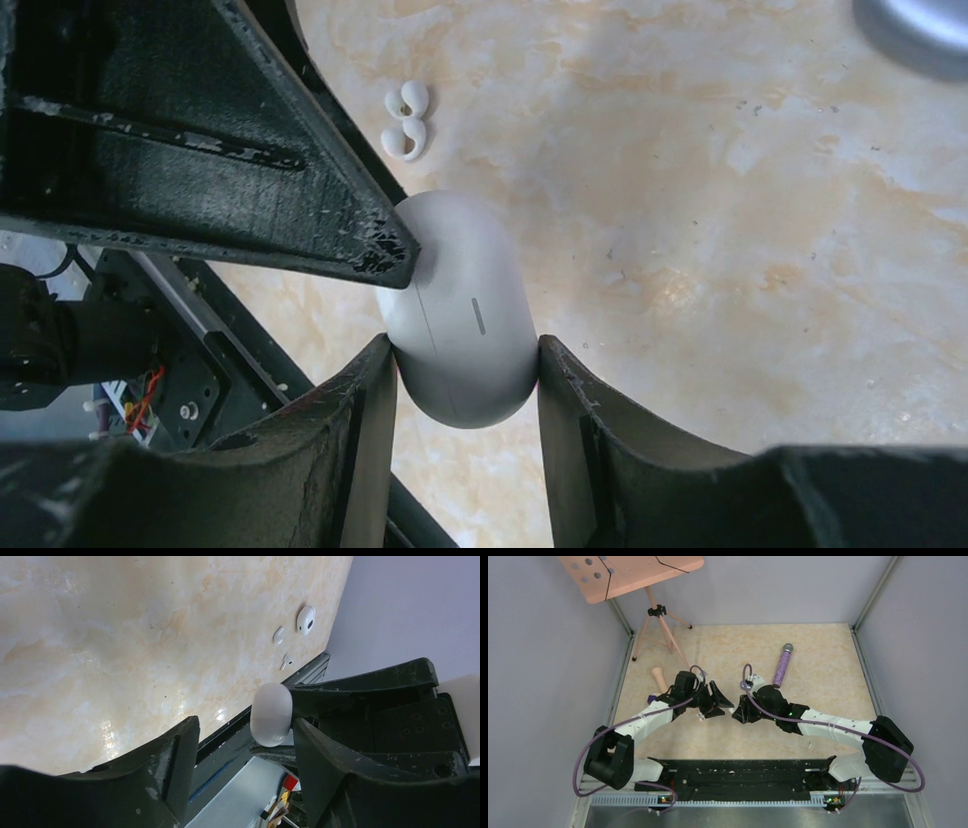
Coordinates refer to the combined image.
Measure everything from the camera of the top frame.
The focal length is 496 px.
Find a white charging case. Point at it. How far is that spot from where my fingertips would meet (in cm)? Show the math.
Where the fingertips would meet: pixel (471, 345), depth ≈ 14.9 cm
White charging case: pixel (463, 302), depth ≈ 12.5 cm
Ahead = object depth - fingertip depth = 12.5 - 14.9 = -2.4 cm
Right of the fingertips ≈ -0.1 cm
Down from the fingertips ≈ -1.4 cm
Distance = sqrt(ahead^2 + right^2 + down^2) = sqrt((-2.4)^2 + (-0.1)^2 + (-1.4)^2) = 2.8 cm
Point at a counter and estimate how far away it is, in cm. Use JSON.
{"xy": [708, 205], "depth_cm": 22.1}
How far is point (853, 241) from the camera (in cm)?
19.6
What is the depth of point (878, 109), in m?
0.19
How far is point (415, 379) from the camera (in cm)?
13.3
